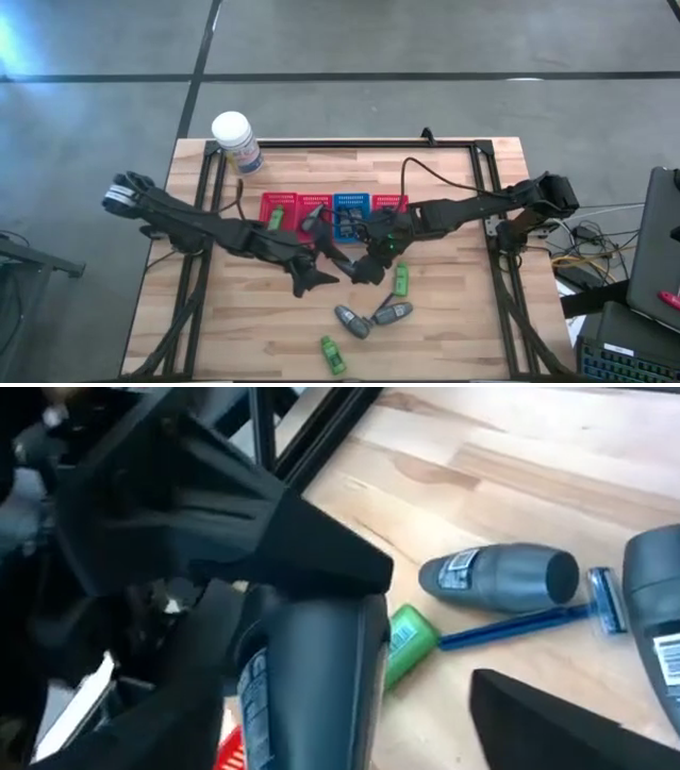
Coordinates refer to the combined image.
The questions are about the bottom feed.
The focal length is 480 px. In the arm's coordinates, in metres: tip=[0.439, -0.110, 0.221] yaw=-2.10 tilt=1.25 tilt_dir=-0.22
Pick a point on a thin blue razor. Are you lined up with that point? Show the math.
Thin blue razor: pixel (521, 626)
Where the gripper would land, going straight down: (348, 686)
Offset right in the picture ≈ 0.004 m
Offset up in the picture ≈ 0.136 m
Picture right, in the arm's axes = (cos(yaw), sin(yaw)) = (cos(-2.10), sin(-2.10)) = (-0.505, -0.863)
Picture up, in the arm's axes = (-sin(yaw), cos(yaw)) = (0.863, -0.505)
Move = offset right * picture right + offset up * picture up = 0.004 * (-0.505, -0.863) + 0.136 * (0.863, -0.505) = (0.115, -0.072) m
Target = tip + move = (0.439, -0.110) + (0.115, -0.072) = (0.554, -0.182) m
Length of the move = sqrt(0.115^2 + (-0.072)^2) = 0.136 m
Lined up (within 0.02 m)? 0.136 >= 0.02, so no
